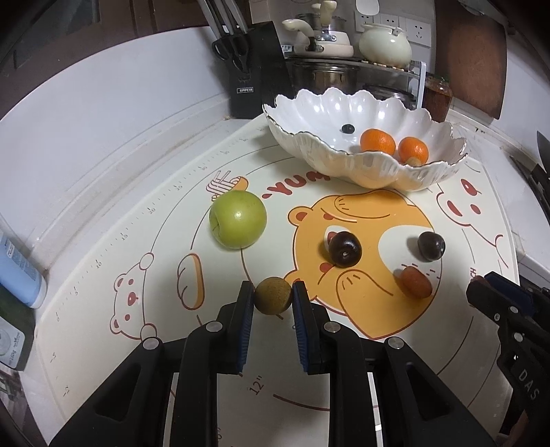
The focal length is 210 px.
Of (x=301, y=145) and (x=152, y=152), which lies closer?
(x=301, y=145)

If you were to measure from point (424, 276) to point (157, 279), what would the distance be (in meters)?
0.227

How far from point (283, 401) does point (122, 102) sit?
0.439 metres

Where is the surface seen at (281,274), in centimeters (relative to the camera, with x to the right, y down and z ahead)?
(0.7, 3.2, 16.6)

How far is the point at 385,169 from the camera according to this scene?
0.154m

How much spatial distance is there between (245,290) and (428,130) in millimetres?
367

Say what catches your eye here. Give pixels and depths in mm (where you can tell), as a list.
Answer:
- small dark berry [348, 128]: 303 mm
- cartoon mat [103, 268]: 184 mm
- blue bottle [17, 272]
- small brownish-green round fruit [272, 296]: 109 mm
- black knife block [254, 72]: 338 mm
- green apple [238, 219]: 158 mm

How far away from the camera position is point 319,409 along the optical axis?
0.096 metres

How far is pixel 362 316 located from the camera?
0.441 ft

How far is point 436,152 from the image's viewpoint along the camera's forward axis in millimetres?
229

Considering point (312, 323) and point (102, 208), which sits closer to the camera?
point (312, 323)

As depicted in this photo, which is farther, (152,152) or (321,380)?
(152,152)

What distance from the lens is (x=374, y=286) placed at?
148 mm

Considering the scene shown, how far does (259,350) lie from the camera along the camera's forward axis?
0.127 metres

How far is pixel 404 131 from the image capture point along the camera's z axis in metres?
0.288

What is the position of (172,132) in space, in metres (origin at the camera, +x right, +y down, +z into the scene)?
(-0.195, -0.197, 0.346)

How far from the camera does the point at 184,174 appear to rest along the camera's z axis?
0.285 meters

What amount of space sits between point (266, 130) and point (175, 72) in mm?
230
